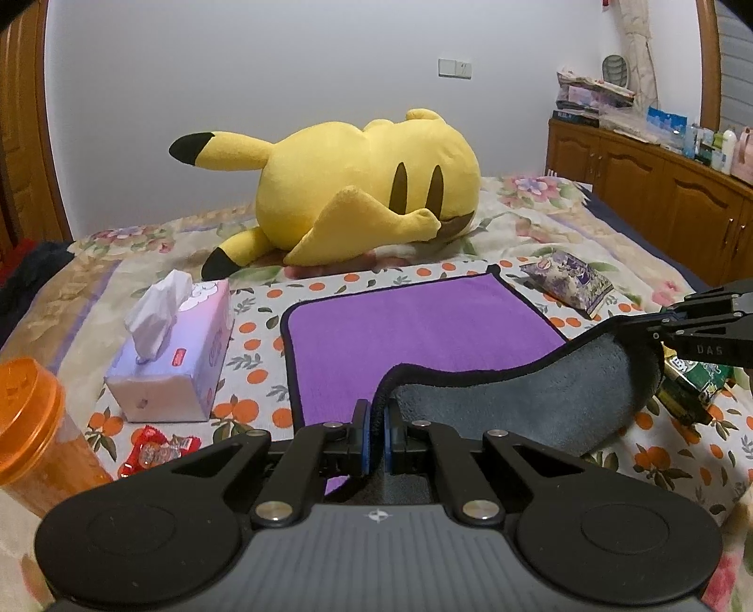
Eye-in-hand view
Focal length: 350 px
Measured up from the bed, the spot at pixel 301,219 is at 0.069 meters.
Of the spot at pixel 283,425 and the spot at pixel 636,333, the spot at pixel 283,425 is lower.
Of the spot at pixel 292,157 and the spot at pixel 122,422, the spot at pixel 122,422 is lower.
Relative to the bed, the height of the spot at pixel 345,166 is 0.140 meters.
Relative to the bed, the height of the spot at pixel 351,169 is 0.135 meters.
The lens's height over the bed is 0.224 meters.
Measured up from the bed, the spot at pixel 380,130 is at 0.190 meters.
